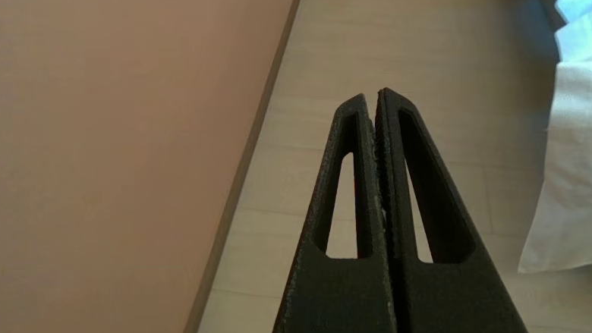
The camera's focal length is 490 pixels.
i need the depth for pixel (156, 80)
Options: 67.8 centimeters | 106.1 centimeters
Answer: 67.8 centimeters
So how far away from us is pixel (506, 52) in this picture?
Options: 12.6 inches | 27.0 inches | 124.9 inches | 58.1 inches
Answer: 58.1 inches
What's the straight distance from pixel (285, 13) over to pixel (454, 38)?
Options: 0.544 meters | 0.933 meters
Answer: 0.544 meters
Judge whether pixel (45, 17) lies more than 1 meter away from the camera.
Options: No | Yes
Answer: No
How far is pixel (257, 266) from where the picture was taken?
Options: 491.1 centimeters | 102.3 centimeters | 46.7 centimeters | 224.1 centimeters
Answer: 102.3 centimeters
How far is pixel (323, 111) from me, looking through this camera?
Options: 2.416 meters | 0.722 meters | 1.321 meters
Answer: 1.321 meters
